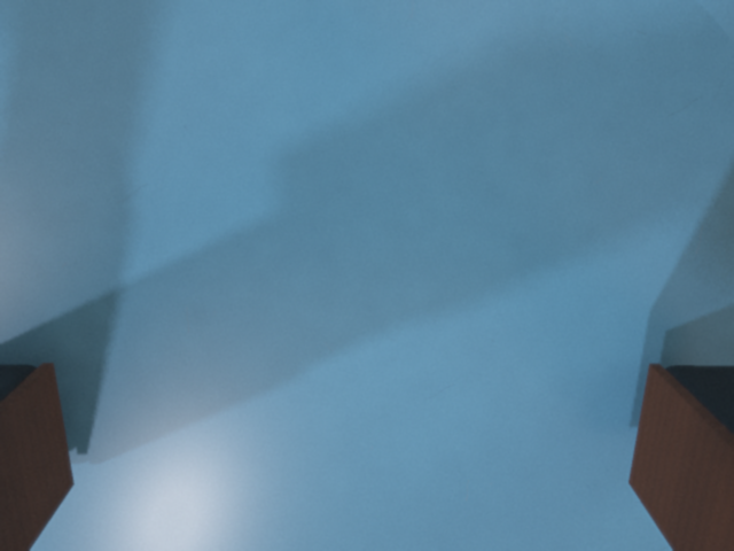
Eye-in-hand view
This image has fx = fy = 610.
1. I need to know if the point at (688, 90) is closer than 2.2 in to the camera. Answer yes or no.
no
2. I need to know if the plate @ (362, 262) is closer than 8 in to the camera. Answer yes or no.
yes
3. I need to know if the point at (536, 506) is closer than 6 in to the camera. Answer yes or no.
yes
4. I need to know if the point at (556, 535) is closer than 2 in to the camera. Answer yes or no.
no
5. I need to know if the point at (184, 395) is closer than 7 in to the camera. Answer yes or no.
yes
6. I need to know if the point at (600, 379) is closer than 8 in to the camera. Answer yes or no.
yes
